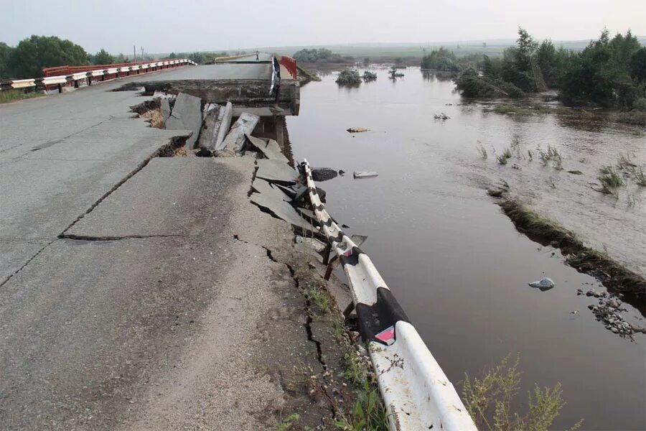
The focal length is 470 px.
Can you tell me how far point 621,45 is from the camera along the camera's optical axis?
112 feet

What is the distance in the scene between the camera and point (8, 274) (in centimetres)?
371

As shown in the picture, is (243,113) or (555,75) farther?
(555,75)

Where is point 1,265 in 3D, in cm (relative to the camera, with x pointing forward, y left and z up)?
(383, 261, -41)

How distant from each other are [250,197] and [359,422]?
393cm

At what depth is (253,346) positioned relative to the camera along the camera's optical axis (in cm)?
293

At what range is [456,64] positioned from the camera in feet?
257

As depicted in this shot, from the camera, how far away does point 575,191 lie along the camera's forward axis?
11578 mm

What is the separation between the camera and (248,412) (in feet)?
7.86

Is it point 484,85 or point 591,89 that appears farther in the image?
point 484,85

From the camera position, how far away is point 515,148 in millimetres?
16359

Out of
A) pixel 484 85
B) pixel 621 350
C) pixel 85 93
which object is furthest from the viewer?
pixel 484 85

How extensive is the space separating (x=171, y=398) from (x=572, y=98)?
33885 millimetres

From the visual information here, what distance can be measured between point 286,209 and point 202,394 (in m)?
3.97

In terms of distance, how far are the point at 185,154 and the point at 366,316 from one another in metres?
6.23

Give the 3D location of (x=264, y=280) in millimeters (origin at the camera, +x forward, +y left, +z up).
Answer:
(3791, 470, -522)

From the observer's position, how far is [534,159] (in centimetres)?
1502

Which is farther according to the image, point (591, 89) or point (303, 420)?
point (591, 89)

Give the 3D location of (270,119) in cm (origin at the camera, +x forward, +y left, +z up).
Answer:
(1338, 147, 272)

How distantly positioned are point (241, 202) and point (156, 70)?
2462cm

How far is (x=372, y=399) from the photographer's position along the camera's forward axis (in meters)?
2.49

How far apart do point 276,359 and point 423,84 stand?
5328 cm

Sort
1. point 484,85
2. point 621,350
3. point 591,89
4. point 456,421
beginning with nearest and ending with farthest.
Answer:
point 456,421 < point 621,350 < point 591,89 < point 484,85
